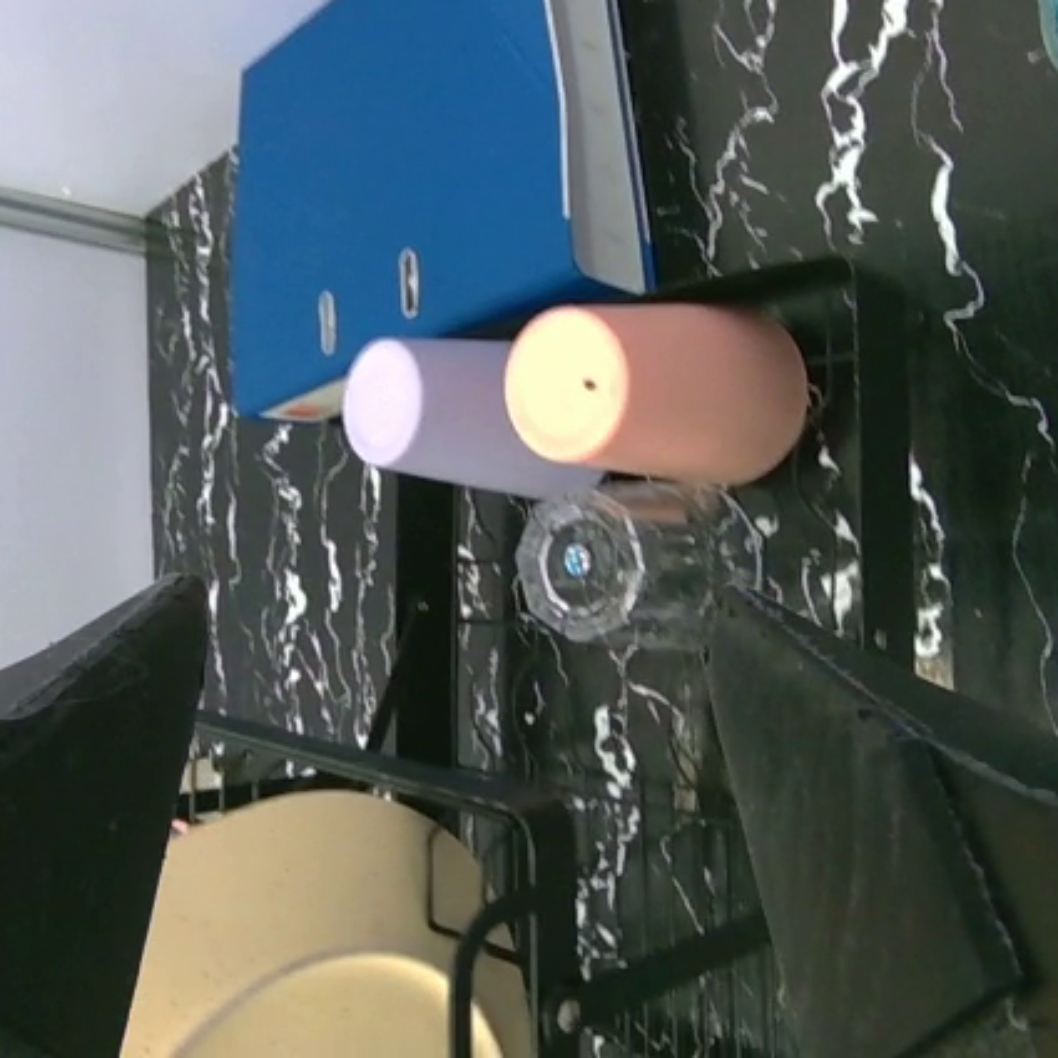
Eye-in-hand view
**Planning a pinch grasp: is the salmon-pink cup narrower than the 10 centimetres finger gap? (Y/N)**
Y

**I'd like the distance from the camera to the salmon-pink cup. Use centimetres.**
38.6 centimetres

